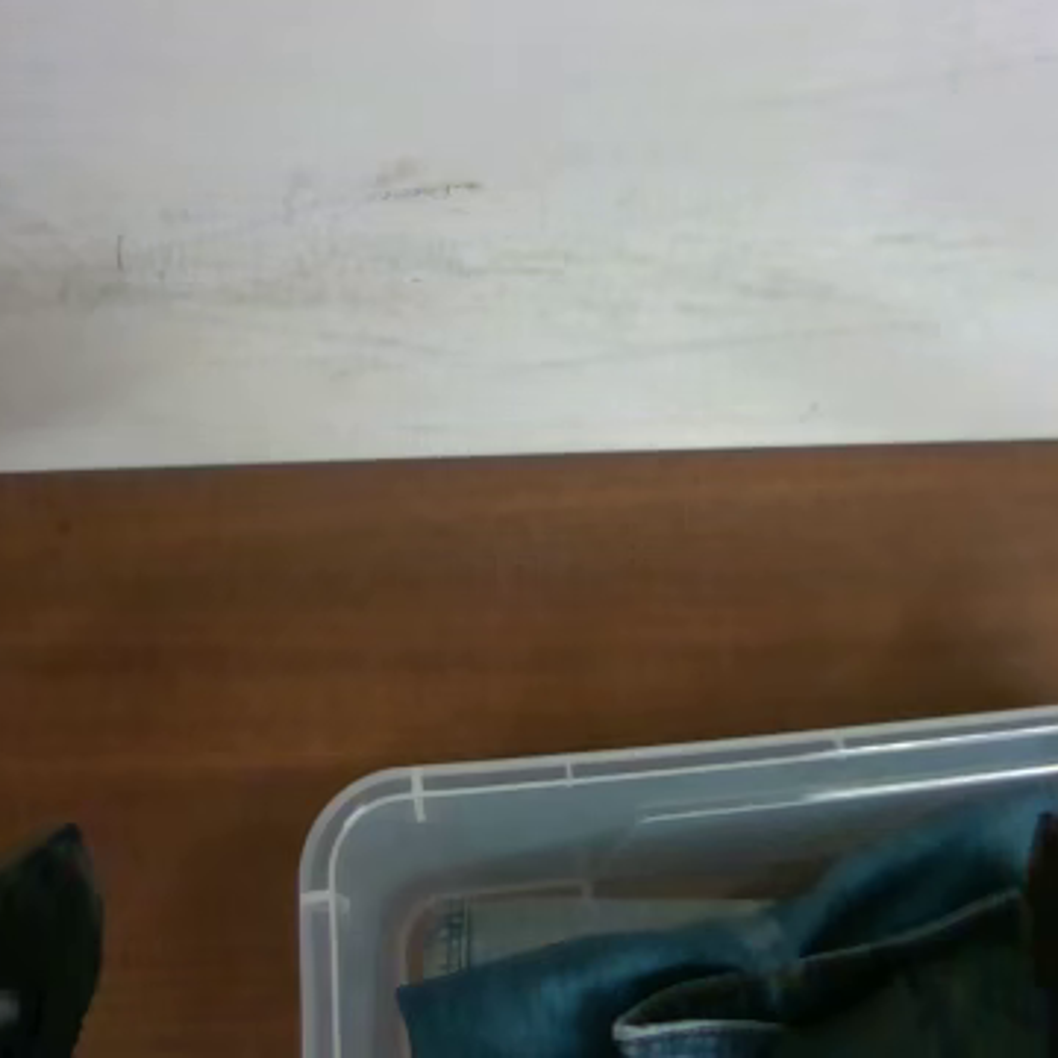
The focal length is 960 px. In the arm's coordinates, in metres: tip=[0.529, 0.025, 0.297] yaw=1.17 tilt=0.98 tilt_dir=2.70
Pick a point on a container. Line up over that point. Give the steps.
Container: pixel (703, 812)
Spot straight below the gripper: (505, 1003)
Offset right in the image ≈ 0.059 m
Offset up in the image ≈ 0.054 m
Image right, in the arm's axes = (cos(yaw), sin(yaw)) = (cos(1.17), sin(1.17)) = (0.390, 0.921)
Image up, in the arm's axes = (-sin(yaw), cos(yaw)) = (-0.921, 0.390)
Move = offset right * image right + offset up * image up = 0.059 * (0.390, 0.921) + 0.054 * (-0.921, 0.390) = (-0.027, 0.075) m
Goal = tip + move = (0.529, 0.025) + (-0.027, 0.075) = (0.502, 0.100) m
Length of the move = sqrt((-0.027)^2 + 0.075^2) = 0.080 m
Lined up already (within 0.02 m)? 0.080 >= 0.02, so no
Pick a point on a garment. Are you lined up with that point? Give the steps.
Garment: pixel (912, 897)
Spot straight below the gripper: (505, 1003)
Offset right in the image ≈ 0.123 m
Offset up in the image ≈ 0.032 m
Image right, in the arm's axes = (cos(yaw), sin(yaw)) = (cos(1.17), sin(1.17)) = (0.390, 0.921)
Image up, in the arm's axes = (-sin(yaw), cos(yaw)) = (-0.921, 0.390)
Move = offset right * image right + offset up * image up = 0.123 * (0.390, 0.921) + 0.032 * (-0.921, 0.390) = (0.018, 0.126) m
Goal = tip + move = (0.529, 0.025) + (0.018, 0.126) = (0.547, 0.151) m
Length of the move = sqrt(0.018^2 + 0.126^2) = 0.127 m
Lined up (within 0.02 m)? 0.127 >= 0.02, so no
